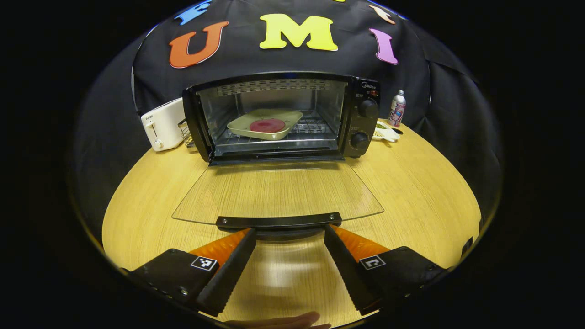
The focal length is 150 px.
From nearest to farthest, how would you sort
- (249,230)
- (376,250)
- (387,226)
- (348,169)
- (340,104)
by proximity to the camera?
1. (376,250)
2. (249,230)
3. (387,226)
4. (340,104)
5. (348,169)

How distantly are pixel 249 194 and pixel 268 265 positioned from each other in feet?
0.42

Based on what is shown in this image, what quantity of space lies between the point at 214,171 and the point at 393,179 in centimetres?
36.3

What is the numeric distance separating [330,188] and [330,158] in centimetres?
6.9

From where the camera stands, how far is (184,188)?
9.20 inches

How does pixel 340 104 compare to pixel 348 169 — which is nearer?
pixel 340 104

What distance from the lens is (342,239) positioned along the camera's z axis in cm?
11.0

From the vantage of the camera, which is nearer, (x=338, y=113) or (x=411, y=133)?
(x=338, y=113)

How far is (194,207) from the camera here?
7.89 inches

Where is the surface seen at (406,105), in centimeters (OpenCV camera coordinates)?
(64.0, -38.9, 54.0)

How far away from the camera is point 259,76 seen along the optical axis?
16.5cm

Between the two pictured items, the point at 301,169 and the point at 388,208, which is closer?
the point at 388,208

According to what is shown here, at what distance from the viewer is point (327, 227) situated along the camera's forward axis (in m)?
0.14

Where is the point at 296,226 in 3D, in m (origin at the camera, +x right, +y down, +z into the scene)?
(0.006, 0.075, 0.152)

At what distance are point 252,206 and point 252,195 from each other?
0.074 ft

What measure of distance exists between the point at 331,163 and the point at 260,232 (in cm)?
19.9

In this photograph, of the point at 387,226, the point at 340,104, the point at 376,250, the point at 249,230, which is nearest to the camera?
the point at 376,250

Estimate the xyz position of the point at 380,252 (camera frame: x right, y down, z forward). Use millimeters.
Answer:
(67, 71, 76)

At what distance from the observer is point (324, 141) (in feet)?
0.90

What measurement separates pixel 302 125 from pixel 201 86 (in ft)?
0.79

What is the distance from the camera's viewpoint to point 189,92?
16.1 cm

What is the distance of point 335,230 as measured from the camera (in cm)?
12.9

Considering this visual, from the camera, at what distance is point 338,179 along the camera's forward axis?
0.814 feet
